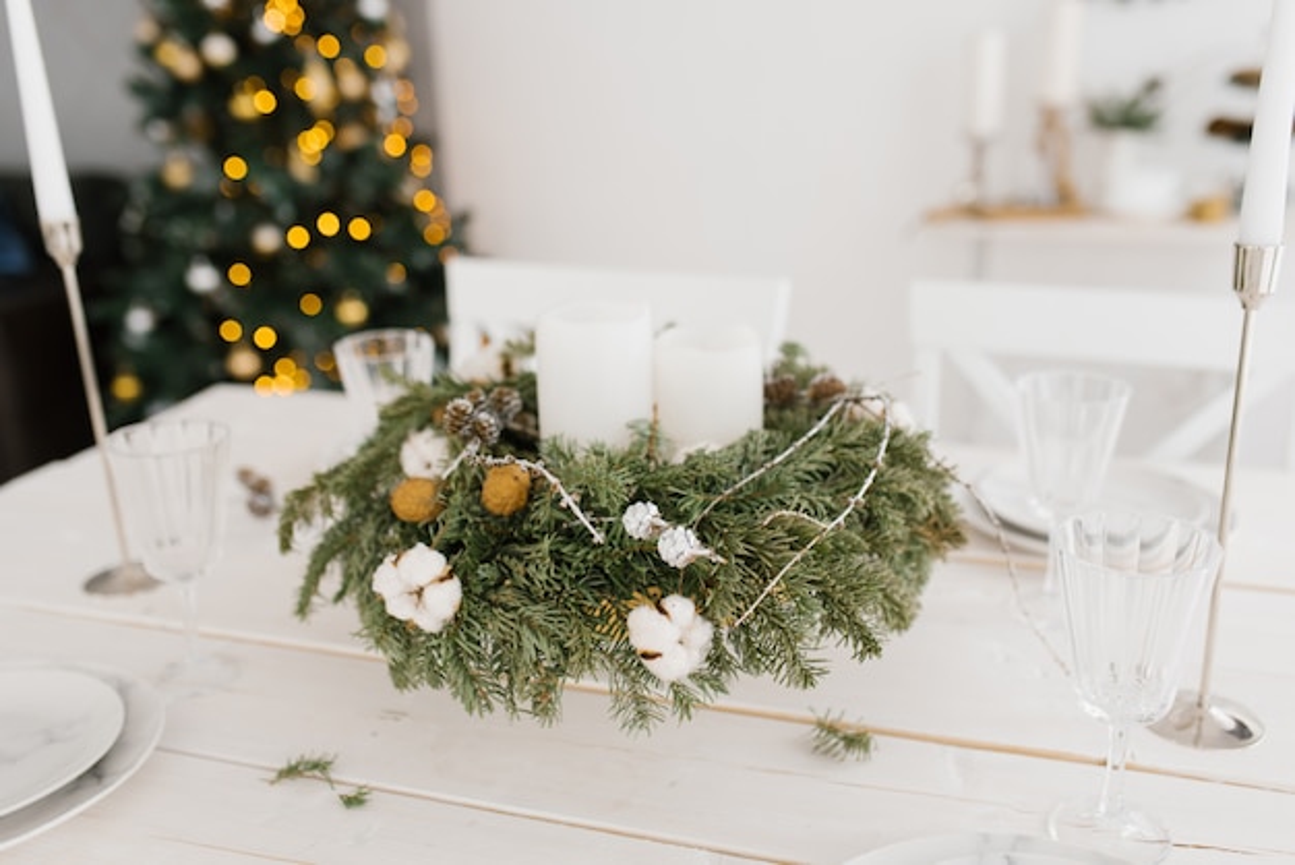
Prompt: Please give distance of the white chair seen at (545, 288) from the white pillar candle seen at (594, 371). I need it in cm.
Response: Approximately 69.7 cm

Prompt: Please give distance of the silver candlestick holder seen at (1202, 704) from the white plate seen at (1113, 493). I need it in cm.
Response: Approximately 32.7 cm

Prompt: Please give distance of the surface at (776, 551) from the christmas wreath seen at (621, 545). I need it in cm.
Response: Approximately 10.1 cm

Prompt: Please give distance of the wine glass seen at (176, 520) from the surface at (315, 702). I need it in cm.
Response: Approximately 16.6 cm

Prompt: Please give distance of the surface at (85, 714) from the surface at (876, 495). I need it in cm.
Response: Approximately 56.5 cm

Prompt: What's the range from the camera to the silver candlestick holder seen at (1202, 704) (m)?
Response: Approximately 1.167 m

